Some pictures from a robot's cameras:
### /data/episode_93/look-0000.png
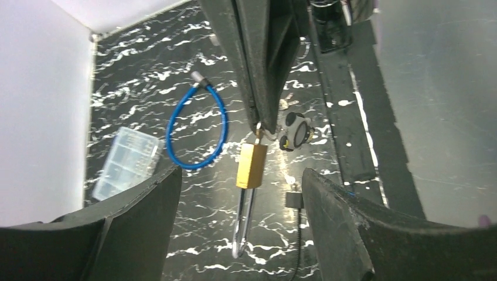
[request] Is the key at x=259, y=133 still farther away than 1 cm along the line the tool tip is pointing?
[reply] yes
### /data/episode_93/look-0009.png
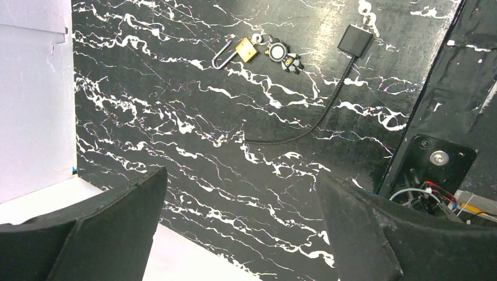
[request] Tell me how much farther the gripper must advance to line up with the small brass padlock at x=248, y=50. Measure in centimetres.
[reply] 28.3
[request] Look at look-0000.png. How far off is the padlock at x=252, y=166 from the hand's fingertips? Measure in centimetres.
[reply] 1.0
